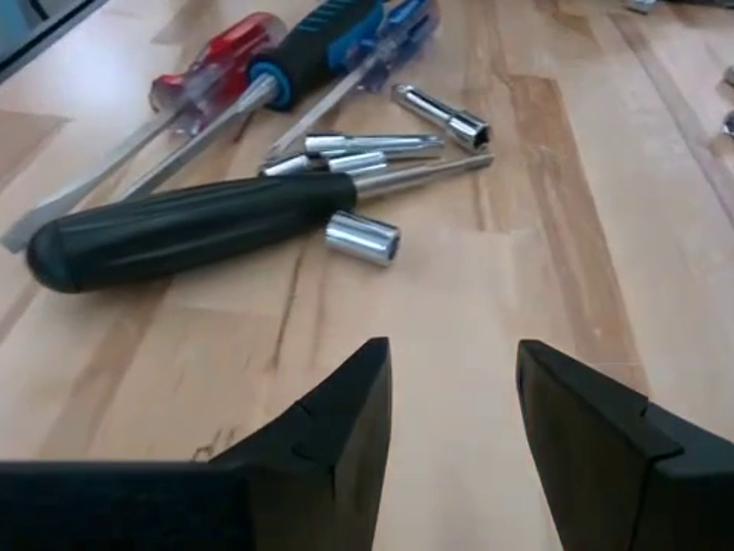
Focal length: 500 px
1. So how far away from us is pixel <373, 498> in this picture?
85 millimetres
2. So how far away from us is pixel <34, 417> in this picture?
157 millimetres
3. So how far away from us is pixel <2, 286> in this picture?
190 millimetres
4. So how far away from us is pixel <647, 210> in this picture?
234 millimetres
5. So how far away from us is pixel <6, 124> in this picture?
260 millimetres
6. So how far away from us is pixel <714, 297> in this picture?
196 millimetres
